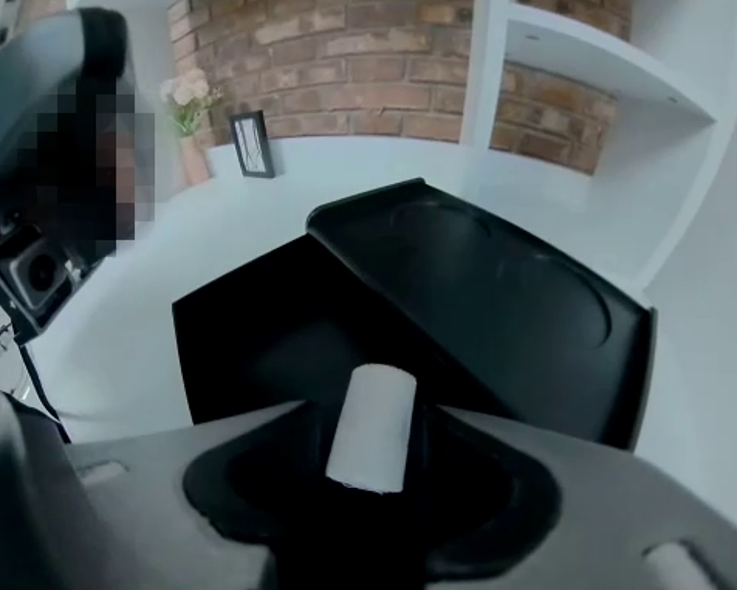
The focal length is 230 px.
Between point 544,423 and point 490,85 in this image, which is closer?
point 544,423

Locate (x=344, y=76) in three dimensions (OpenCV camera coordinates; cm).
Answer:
(-5.4, -47.4, 39.1)

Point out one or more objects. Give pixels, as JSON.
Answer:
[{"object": "small white cylinder", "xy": [373, 431]}]

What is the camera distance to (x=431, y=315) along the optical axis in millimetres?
134

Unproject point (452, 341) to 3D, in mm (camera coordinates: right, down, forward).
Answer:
(46, 26, 122)

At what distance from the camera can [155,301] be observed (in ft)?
0.830

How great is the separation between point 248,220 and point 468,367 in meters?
0.402

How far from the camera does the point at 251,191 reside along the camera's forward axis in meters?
0.454

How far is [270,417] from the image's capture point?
7.3 cm

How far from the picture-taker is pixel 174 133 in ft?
1.407

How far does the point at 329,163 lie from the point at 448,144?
0.249m

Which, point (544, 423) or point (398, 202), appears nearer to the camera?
point (544, 423)

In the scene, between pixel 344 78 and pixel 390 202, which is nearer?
pixel 390 202

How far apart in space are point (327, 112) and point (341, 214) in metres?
0.442

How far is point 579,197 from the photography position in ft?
1.168

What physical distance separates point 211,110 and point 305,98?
0.325m

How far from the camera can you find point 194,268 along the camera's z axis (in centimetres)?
29.3

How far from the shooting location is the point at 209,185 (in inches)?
20.51
